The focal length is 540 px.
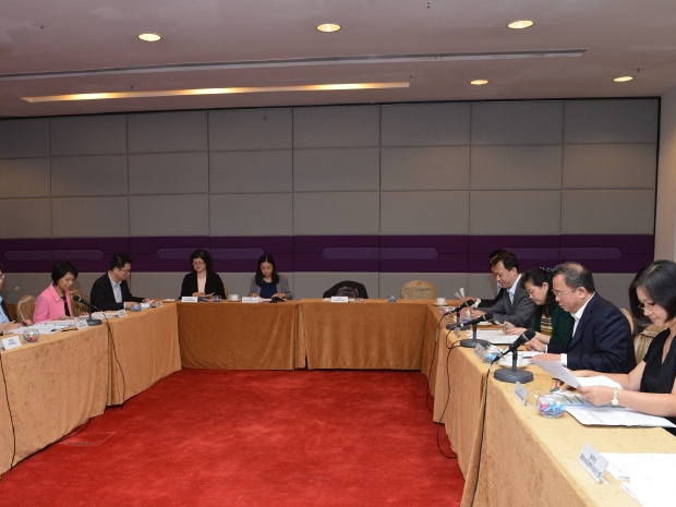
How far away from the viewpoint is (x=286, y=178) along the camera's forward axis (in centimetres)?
699

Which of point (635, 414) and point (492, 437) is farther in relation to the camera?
point (492, 437)

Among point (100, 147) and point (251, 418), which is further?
point (100, 147)

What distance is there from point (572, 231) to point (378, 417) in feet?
13.6

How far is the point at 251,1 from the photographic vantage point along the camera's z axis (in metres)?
3.61

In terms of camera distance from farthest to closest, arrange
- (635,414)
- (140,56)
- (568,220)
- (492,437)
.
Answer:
(568,220)
(140,56)
(492,437)
(635,414)

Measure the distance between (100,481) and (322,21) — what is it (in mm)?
3395

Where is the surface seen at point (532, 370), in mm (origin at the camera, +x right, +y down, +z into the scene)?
(898, 541, 2556)

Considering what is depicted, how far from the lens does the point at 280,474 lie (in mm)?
2999

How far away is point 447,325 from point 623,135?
4.32 m

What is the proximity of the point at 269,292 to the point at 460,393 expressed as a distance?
116 inches

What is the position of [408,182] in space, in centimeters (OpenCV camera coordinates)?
(89, -90, 692)

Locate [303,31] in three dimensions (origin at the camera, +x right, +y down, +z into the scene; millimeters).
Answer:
(-273, -1739, 4202)

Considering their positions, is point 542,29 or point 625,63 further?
point 625,63

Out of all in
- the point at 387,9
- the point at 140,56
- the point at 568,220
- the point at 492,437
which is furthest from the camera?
the point at 568,220

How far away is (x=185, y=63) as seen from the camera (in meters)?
4.98

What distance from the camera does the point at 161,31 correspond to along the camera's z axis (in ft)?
13.4

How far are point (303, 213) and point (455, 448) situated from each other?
13.9 ft

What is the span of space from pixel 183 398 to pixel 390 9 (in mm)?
3401

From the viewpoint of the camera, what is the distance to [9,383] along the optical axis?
9.60 feet

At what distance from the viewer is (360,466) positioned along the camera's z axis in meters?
3.14

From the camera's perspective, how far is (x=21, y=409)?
3.04 meters

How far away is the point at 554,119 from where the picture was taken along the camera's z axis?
6765 mm
